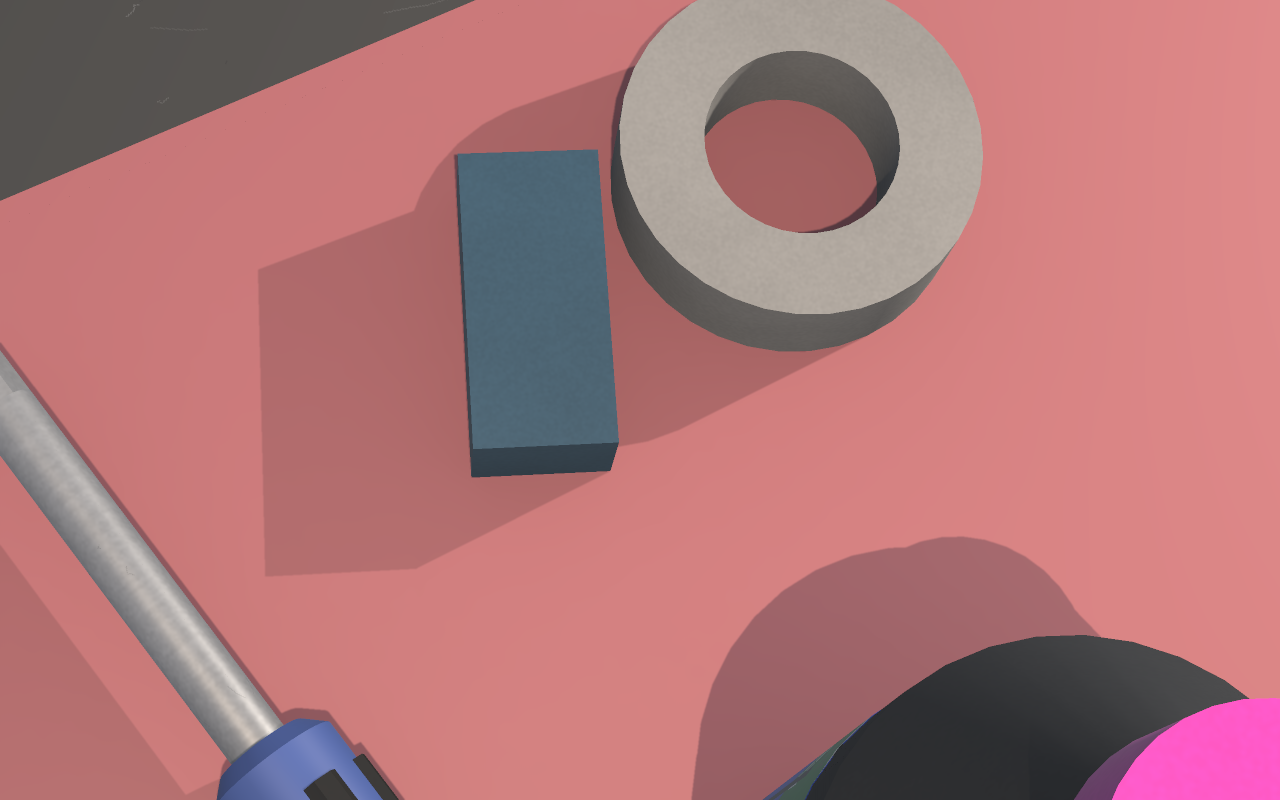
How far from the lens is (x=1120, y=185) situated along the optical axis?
1.220 feet

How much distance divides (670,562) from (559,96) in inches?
3.27

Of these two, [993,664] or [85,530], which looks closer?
[993,664]

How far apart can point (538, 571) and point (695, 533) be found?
2.6cm

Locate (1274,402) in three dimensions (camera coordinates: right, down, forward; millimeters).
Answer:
(107, 0, 363)

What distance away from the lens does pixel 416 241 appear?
14.07 inches

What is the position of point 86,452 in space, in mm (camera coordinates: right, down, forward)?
(-88, 8, 342)

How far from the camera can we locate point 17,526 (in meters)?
0.338

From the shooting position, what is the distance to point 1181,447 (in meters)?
0.359

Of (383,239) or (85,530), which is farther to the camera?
(383,239)

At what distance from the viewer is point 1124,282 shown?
0.367 meters

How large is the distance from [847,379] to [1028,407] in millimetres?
31

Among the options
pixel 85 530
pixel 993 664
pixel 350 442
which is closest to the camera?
pixel 993 664

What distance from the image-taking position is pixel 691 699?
1.113 ft

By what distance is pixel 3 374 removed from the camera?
330mm

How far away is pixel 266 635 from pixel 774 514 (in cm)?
8.3

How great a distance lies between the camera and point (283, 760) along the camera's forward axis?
0.310 metres
